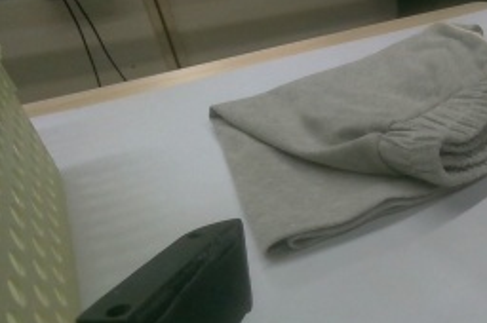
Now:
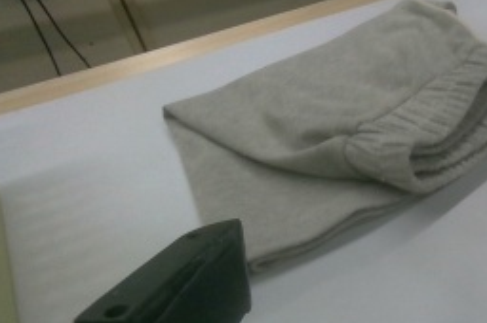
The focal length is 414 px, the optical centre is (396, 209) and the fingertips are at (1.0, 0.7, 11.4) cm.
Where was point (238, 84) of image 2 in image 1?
[279, 90]
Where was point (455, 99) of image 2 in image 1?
[481, 105]
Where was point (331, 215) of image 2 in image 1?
[364, 202]
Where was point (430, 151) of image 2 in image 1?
[458, 149]
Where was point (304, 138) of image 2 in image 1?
[340, 135]
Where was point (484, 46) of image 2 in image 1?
out of view
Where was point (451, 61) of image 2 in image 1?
[478, 75]
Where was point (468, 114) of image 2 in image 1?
out of view
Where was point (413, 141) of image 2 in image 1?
[444, 136]
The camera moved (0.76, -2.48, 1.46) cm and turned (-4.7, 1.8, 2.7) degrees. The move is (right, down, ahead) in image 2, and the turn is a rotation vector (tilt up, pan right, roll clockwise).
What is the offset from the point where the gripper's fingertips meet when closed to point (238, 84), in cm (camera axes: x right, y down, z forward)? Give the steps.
In image 1: (279, 90)
Lens distortion: small
Corrected for the turn = (279, 90) rotated by (4.7, -1.8, -2.7) degrees = (255, 57)
Disparity in y = 57 - 84 = -27 px
Pixels from centre = 57 - 209 = -152 px
Depth = (focal length × move down - pixels from centre × move ahead) / disparity = (414 × (-2.48) - (-152) × 1.46) / (-27) = (-1026.72 - (-221.92)) / (-27) = -804.8 / (-27) = 29.8 cm
Right of the camera = (x - centre x) × depth / focal length = (238 - 396) × 29.8 / 414 = -11.4 cm
Down from the camera = (y - centre y) × depth / focal length = (84 - 209) × 29.8 / 414 = -9.0 cm
Offset = (right, down, depth) - fingertips = (-11.4, -9.0, 29.8) - (1.0, 0.7, 11.4) = (-12.4, -9.7, 18.4) cm
If I closed now, would that point be between the fingertips? no
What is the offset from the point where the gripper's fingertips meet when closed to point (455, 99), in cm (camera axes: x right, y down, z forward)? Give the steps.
In image 1: (481, 105)
Lens distortion: small
Corrected for the turn = (481, 105) rotated by (4.7, -1.8, -2.7) degrees = (464, 65)
Disparity in y = 65 - 99 = -34 px
Pixels from centre = 65 - 209 = -144 px
Depth = (focal length × move down - pixels from centre × move ahead) / disparity = (414 × (-2.48) - (-144) × 1.46) / (-34) = (-1026.72 - (-210.24)) / (-34) = -816.48 / (-34) = 24.0 cm
Right of the camera = (x - centre x) × depth / focal length = (455 - 396) × 24.0 / 414 = 3.4 cm
Down from the camera = (y - centre y) × depth / focal length = (99 - 209) × 24.0 / 414 = -6.4 cm
Offset = (right, down, depth) - fingertips = (3.4, -6.4, 24.0) - (1.0, 0.7, 11.4) = (2.4, -7.1, 12.6) cm
If I closed now, would that point be between the fingertips? no
